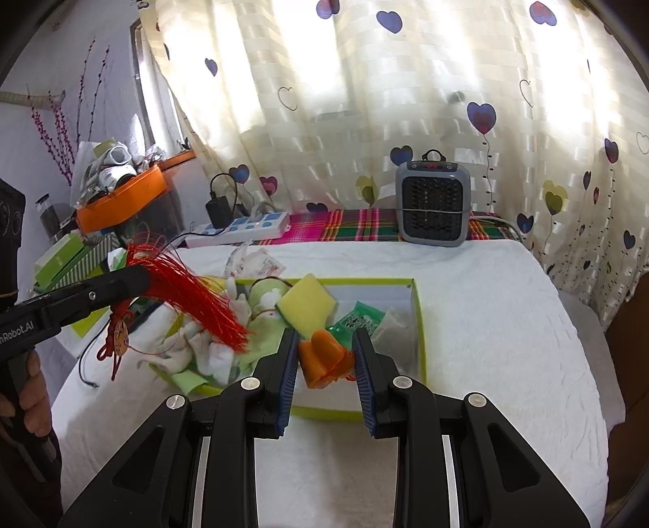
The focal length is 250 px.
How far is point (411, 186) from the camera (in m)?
0.335
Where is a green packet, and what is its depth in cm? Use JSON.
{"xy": [357, 321], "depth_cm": 24.4}
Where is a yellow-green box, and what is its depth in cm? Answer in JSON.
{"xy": [420, 325], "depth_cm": 21.5}
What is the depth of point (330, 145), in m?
0.445
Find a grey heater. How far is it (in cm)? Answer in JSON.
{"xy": [431, 209], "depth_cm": 33.9}
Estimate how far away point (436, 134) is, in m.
0.374
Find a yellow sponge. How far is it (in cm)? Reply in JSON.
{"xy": [306, 303], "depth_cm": 24.0}
